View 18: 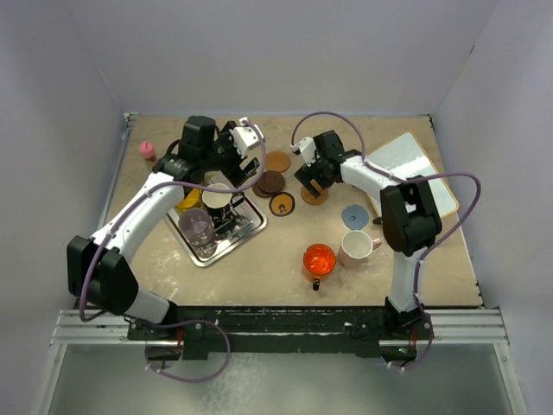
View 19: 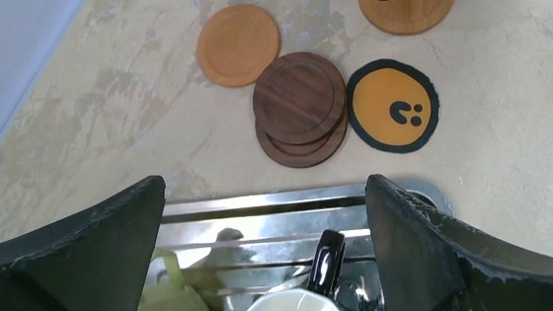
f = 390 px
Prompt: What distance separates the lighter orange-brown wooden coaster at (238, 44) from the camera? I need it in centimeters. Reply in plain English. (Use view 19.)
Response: Roughly 39.8 centimetres.

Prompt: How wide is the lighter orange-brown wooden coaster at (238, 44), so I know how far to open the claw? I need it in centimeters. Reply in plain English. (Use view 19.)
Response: Best guess: 9.3 centimetres.

